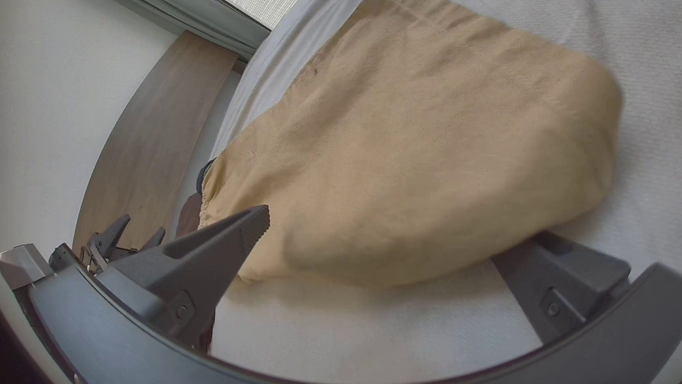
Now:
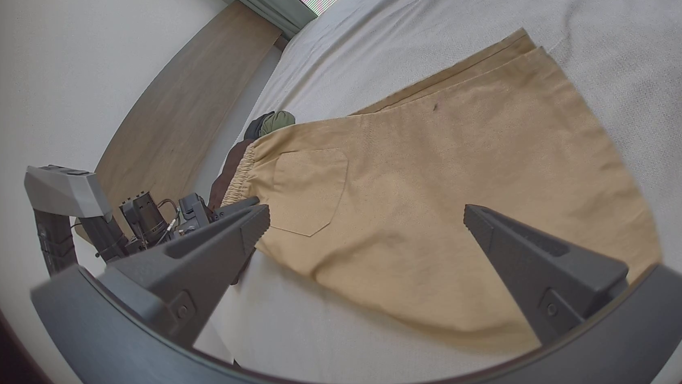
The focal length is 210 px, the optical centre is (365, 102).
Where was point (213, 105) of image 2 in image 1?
[173, 149]
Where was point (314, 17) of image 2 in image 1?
[268, 33]
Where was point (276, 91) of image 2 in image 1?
[229, 127]
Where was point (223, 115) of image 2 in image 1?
[186, 159]
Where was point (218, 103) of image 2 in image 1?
[178, 147]
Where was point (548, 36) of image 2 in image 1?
[542, 13]
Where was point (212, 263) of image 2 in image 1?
on the gripper
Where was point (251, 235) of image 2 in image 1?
on the gripper
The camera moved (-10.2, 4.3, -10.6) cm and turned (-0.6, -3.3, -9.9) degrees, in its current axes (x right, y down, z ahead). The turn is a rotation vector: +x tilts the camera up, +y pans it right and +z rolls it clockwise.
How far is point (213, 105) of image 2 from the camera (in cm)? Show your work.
Same point in image 1: (173, 149)
Lens distortion: too large to triangulate
Depth by eye ≈ 88.4 cm
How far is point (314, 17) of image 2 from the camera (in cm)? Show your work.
Same point in image 1: (268, 33)
Lens distortion: too large to triangulate
Depth by eye ≈ 128.4 cm
